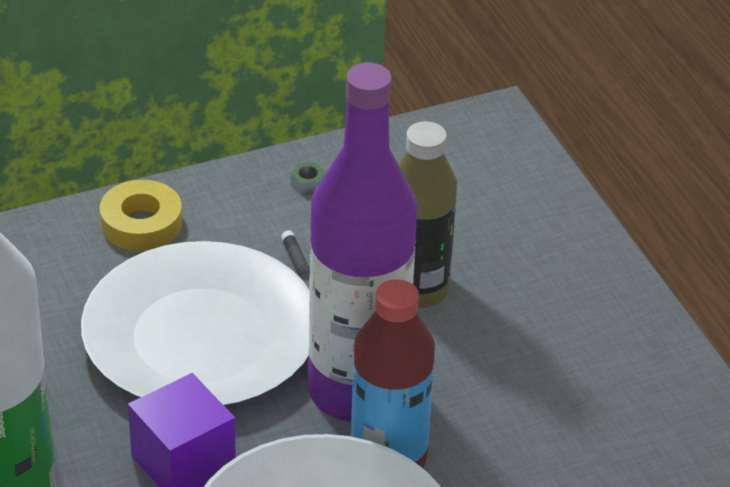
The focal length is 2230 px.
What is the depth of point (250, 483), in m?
1.599
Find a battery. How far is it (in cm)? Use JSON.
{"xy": [295, 253], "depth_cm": 180.8}
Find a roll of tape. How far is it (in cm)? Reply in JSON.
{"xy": [144, 228], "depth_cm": 181.2}
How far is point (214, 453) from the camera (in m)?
1.618
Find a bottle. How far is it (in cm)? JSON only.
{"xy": [432, 209], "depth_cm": 171.0}
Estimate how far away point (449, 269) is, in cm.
177.2
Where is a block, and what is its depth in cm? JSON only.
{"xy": [181, 434], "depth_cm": 159.5}
